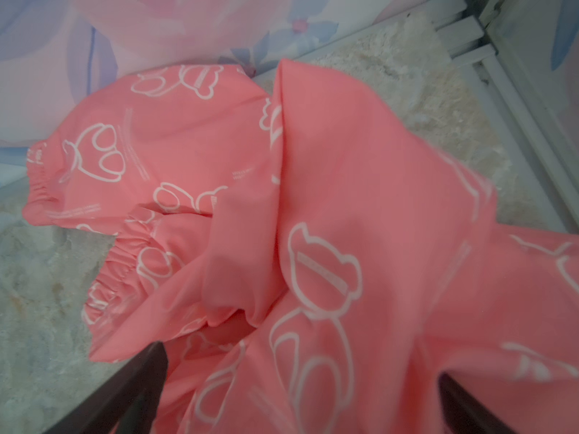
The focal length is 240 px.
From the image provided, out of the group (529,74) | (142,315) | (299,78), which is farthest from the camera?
(529,74)

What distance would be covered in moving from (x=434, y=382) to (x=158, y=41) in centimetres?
25.1

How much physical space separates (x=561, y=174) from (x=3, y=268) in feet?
1.553

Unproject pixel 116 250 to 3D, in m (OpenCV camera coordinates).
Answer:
(-0.120, 0.022, 0.165)

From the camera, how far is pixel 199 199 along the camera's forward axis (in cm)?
16.6

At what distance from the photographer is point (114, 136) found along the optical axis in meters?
0.170

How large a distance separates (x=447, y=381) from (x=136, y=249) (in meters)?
0.174

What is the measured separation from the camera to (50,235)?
8.58 inches

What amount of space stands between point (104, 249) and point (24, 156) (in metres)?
0.141

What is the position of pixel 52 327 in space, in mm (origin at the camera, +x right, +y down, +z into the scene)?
(-202, 88, 200)

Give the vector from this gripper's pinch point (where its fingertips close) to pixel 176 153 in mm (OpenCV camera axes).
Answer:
(-74, -91, 69)

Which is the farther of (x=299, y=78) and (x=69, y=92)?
(x=69, y=92)

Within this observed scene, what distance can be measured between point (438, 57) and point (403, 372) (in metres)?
0.213

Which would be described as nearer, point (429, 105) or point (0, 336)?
point (429, 105)

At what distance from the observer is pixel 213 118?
0.169 meters

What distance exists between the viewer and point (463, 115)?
0.588ft

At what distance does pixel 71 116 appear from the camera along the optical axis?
0.182 metres

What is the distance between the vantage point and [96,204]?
179mm

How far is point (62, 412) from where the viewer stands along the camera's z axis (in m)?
0.186

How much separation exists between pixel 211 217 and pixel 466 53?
24.2 cm

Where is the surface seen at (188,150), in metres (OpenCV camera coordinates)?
(-0.069, -0.042, 0.164)

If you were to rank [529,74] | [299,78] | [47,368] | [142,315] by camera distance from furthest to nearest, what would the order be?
1. [529,74]
2. [47,368]
3. [142,315]
4. [299,78]

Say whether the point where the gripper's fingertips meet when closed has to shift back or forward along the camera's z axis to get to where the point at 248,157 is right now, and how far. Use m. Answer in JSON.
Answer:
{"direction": "forward", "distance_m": 0.069}

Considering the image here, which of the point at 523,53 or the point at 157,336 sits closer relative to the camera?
the point at 157,336

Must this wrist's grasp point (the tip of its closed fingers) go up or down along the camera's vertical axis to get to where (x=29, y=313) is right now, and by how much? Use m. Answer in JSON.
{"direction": "down", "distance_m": 0.030}

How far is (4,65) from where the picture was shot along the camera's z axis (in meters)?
0.164

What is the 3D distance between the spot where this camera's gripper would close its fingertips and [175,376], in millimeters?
77
